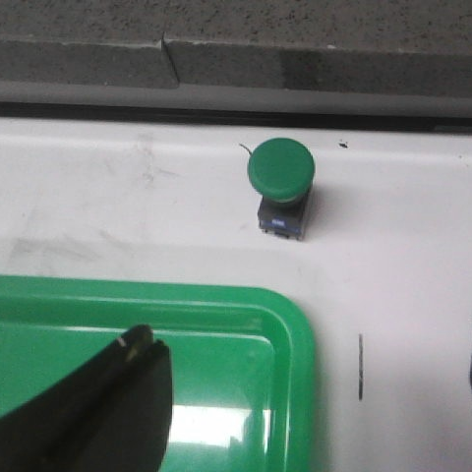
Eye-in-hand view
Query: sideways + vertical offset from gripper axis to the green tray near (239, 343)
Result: left 1.8 inches, down 4.1 inches
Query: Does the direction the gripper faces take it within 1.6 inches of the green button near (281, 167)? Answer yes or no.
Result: yes
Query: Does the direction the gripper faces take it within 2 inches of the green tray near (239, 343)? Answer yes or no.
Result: no
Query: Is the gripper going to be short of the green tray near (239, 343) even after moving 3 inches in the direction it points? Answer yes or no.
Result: yes
